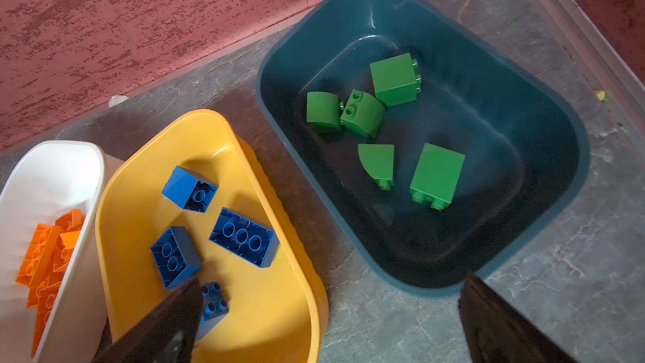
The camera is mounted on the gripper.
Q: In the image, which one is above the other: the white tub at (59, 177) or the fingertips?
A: the white tub at (59, 177)
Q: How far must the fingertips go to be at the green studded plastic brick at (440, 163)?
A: 153 millimeters
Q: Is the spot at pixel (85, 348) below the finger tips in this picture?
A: yes
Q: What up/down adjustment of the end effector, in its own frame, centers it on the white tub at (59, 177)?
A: down: 110 millimeters
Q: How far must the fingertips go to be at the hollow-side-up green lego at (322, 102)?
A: 193 millimeters
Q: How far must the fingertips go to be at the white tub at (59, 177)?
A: 445 millimeters
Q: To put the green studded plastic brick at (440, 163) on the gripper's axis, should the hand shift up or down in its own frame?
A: down
